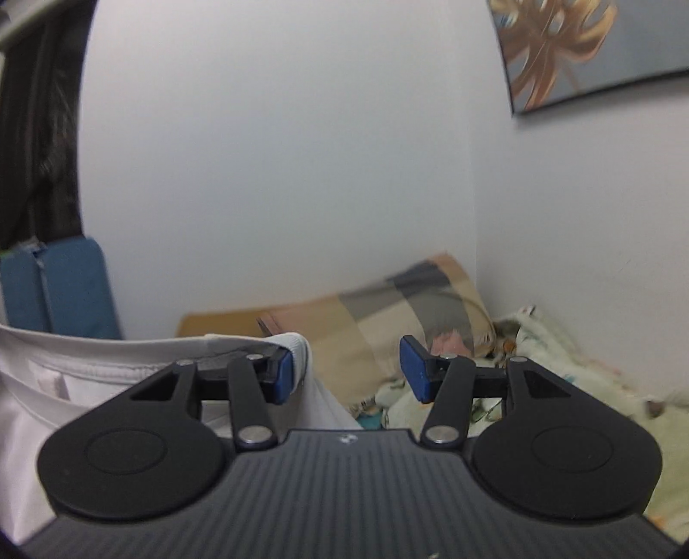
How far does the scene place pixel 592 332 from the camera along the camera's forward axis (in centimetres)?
61.7

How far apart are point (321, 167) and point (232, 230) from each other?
37.7cm

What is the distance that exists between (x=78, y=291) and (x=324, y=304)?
1.036 m

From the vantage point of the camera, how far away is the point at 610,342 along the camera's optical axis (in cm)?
55.3

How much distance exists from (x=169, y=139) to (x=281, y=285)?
27.07 inches

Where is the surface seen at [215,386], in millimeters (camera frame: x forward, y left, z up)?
(81, 38, -34)

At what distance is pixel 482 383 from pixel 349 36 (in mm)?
1264

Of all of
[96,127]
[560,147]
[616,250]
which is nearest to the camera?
[616,250]

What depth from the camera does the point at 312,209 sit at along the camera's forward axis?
1.078 meters

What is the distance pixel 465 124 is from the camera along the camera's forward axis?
3.570 ft

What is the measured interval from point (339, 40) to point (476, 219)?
86.5 cm

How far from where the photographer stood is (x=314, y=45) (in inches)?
38.02

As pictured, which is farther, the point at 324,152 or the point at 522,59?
the point at 324,152

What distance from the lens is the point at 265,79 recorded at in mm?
972

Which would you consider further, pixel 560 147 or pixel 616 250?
pixel 560 147

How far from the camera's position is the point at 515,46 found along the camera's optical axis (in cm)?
67.5

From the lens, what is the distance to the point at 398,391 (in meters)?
0.701

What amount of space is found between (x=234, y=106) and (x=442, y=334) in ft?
3.391

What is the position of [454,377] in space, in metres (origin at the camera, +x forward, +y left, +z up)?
(0.083, -0.029, -0.031)

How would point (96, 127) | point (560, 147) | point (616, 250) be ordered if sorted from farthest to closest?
point (96, 127) > point (560, 147) > point (616, 250)

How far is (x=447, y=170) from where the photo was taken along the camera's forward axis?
3.651 ft

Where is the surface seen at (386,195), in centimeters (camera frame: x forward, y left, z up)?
(110.1, -12.9, 25.1)

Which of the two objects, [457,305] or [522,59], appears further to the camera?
[457,305]
